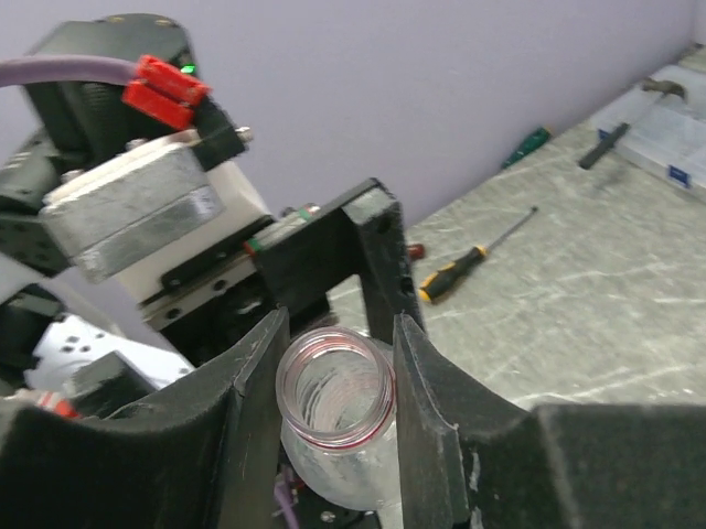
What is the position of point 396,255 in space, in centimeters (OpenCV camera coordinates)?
(1.8, -0.4, 20.0)

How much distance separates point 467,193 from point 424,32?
26.1 cm

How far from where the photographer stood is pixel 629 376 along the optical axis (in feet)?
1.526

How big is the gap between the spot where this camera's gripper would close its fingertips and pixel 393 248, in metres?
0.058

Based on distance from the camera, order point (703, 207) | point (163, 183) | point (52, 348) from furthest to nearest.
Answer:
point (703, 207) → point (52, 348) → point (163, 183)

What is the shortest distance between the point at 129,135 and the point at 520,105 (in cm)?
64.1

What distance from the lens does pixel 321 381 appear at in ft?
0.436

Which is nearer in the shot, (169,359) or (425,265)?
(169,359)

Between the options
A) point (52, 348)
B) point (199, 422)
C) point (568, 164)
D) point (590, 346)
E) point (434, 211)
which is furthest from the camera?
point (434, 211)

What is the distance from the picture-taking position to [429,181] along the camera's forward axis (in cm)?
74.3

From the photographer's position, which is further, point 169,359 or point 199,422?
point 169,359

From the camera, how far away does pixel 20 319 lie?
0.423 metres

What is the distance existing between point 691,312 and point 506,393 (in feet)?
0.661

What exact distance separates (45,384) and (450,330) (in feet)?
1.418

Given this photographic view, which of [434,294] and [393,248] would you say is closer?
[393,248]

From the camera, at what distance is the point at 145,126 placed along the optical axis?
0.628 ft

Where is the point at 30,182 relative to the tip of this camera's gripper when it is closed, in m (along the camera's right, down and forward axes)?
(-0.160, -0.059, 0.092)

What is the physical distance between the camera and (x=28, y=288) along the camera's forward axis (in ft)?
1.433

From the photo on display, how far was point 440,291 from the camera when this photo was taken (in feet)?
2.054

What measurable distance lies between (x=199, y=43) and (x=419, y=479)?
58.1 cm

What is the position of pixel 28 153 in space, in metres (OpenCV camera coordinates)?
(-0.176, -0.060, 0.260)

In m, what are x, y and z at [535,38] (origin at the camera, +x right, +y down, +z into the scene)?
(0.252, -0.313, 0.651)

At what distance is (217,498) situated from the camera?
74mm

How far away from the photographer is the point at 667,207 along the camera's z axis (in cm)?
55.8

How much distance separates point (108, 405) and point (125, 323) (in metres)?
0.605

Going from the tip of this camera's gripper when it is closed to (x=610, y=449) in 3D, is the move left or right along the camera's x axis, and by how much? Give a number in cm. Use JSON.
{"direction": "right", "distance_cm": 2.0}

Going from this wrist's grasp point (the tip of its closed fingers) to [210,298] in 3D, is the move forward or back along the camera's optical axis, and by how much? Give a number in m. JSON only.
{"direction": "forward", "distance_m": 0.041}
